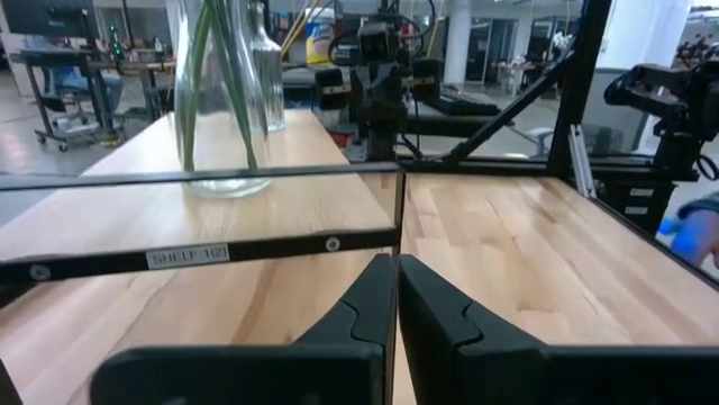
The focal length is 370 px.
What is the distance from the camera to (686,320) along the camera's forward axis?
350mm

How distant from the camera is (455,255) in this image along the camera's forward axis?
0.453 m

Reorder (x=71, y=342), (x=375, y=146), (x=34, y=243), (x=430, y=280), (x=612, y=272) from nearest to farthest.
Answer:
(x=430, y=280)
(x=34, y=243)
(x=71, y=342)
(x=612, y=272)
(x=375, y=146)

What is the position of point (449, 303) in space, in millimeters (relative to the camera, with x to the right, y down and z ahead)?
(18, 20, 73)

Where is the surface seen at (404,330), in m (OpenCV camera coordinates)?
(0.011, 0.031, 0.091)

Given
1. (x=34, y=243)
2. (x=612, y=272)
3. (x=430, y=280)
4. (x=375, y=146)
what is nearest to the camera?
(x=430, y=280)

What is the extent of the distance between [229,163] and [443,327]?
22.1cm

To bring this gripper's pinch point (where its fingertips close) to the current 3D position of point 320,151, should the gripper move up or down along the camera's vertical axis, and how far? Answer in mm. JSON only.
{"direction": "up", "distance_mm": 67}

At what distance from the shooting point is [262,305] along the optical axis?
0.344 m

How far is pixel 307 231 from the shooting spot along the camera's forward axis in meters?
0.188

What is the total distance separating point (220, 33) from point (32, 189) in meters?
0.125

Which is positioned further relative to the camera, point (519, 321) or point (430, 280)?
point (519, 321)

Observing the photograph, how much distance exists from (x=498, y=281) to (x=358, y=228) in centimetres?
27.1

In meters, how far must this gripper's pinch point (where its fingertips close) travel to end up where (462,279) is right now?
0.318

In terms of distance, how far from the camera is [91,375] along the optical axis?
0.266m

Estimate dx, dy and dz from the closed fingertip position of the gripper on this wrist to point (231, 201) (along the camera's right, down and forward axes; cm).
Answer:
(-8.6, -2.1, 10.0)

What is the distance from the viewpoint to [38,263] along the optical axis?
157mm

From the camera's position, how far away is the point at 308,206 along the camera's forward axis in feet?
0.693

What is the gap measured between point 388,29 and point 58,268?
509 mm

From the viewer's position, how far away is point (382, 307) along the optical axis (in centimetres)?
7.1

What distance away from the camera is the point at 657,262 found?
0.456 metres

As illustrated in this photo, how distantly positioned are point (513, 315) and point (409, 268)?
298 mm

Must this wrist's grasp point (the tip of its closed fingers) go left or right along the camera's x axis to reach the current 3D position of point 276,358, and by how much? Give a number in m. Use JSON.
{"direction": "left", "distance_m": 0.018}

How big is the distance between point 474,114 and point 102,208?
1015mm

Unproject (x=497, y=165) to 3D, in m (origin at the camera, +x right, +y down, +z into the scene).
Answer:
(0.282, -0.083, 0.761)

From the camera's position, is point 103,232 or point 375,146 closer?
point 103,232

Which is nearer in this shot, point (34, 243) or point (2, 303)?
point (34, 243)
